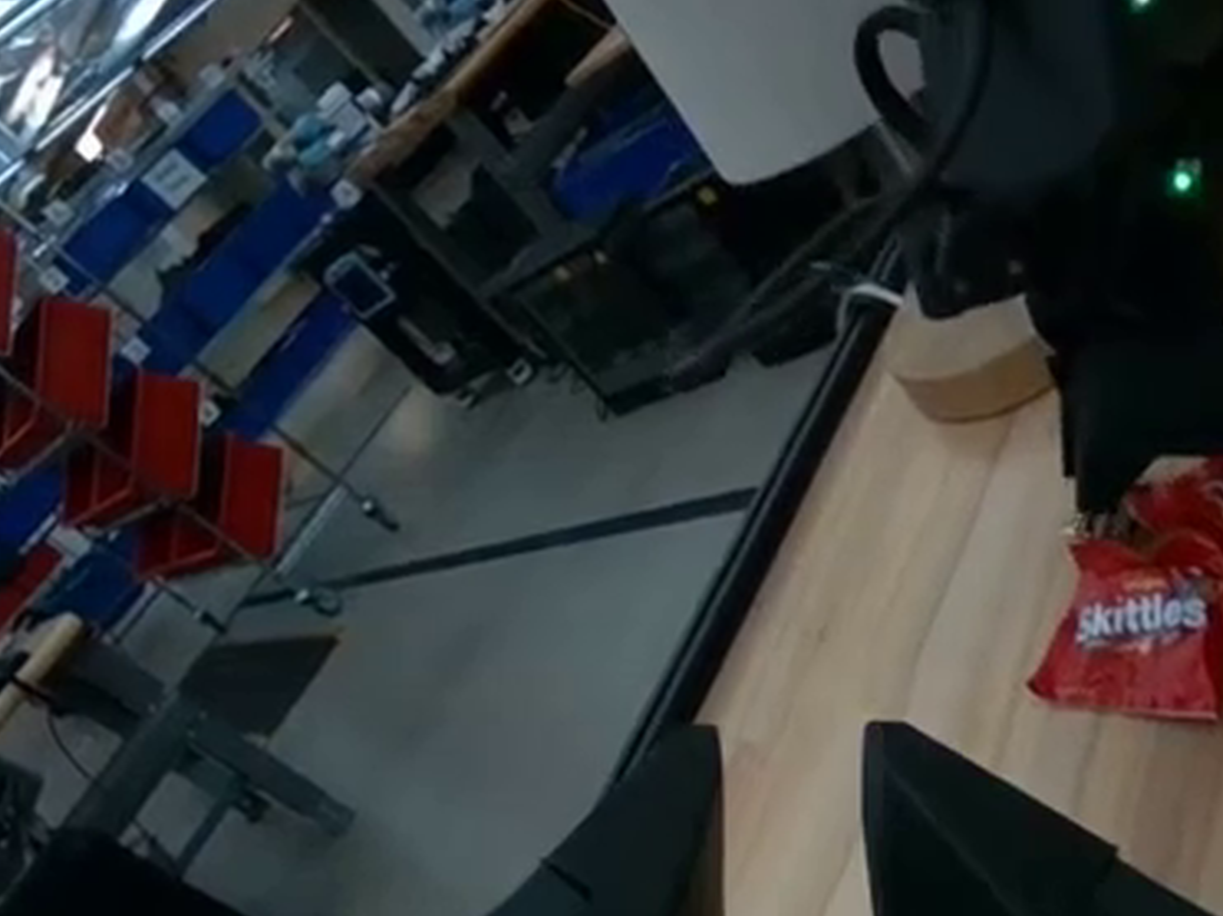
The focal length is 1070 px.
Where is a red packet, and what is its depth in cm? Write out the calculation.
Pixel: (1138, 650)
Edge pixels: (1128, 713), (1147, 556)
Size in pixels = sqrt((1147 - 1128)^2 + (713 - 556)^2) = 158 px
Real size: about 6.0 cm
Depth = focal length * real size / size in pixels = 1070 * 6.0 / 158 = 40.6 cm
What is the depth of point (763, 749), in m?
0.52
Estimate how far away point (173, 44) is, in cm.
491.0
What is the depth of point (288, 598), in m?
4.37
